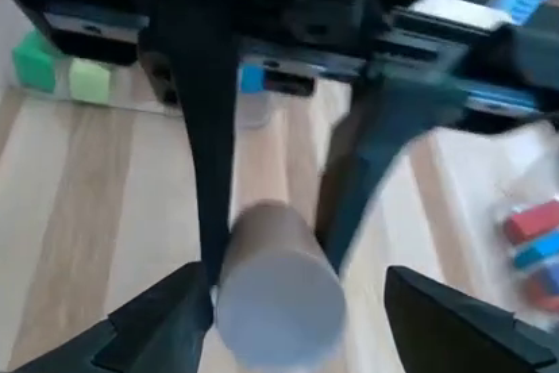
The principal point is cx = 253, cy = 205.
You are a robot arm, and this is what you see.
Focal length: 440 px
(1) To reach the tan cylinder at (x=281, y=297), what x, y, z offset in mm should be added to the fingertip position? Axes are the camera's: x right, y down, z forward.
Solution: (-5, 5, 2)
